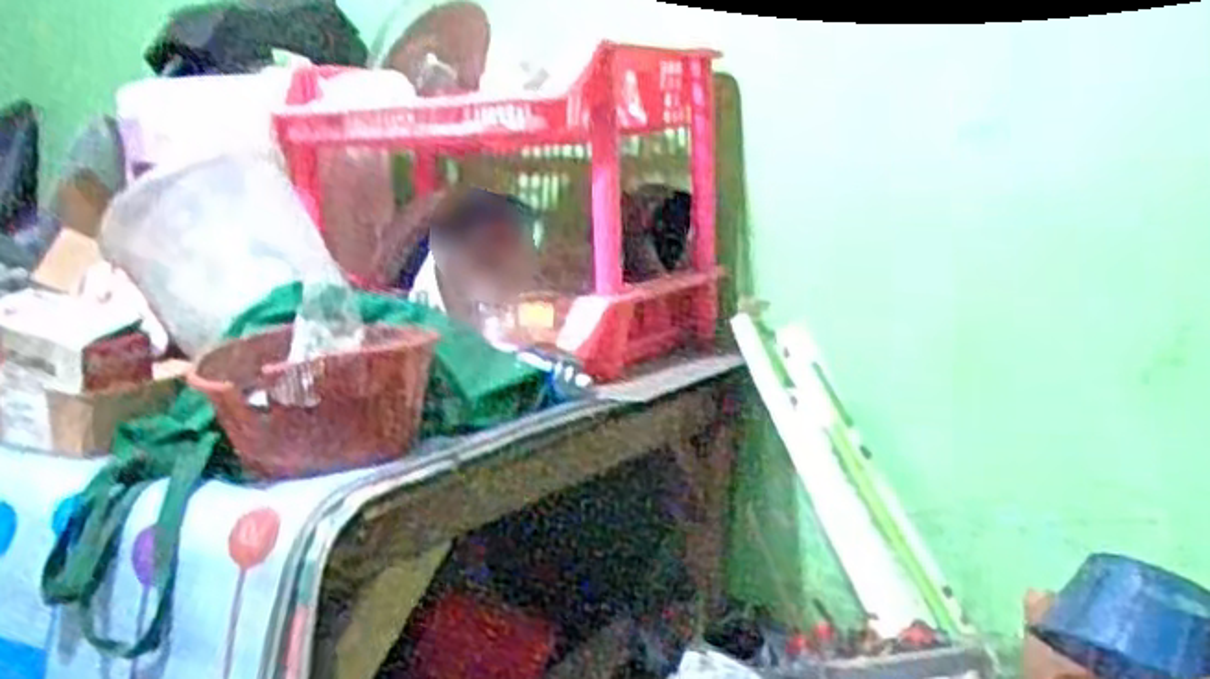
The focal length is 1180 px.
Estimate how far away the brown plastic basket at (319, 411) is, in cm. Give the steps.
Endpoints: (186, 381), (429, 377)
Actual size ≈ 20.2 cm
Apparent size = √((429 - 186)² + (381 - 377)²) = 243 px
Distance from the camera = focal length · actual size / apparent size = 1180 · 20.2 / 243 = 98.1 cm
